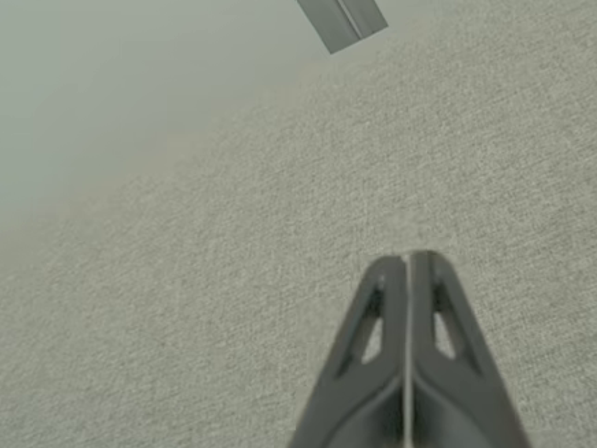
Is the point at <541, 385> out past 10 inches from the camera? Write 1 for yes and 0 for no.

0

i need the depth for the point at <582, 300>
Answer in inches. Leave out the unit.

7.8

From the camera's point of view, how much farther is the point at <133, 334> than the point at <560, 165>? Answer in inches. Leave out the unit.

3.2

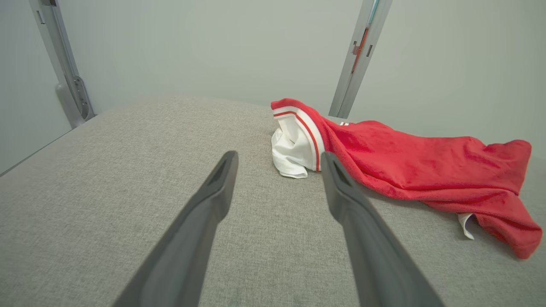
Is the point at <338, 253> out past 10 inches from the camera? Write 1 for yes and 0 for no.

0

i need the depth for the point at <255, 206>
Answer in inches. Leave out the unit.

8.9

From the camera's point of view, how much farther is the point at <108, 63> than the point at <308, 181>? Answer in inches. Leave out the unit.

19.0

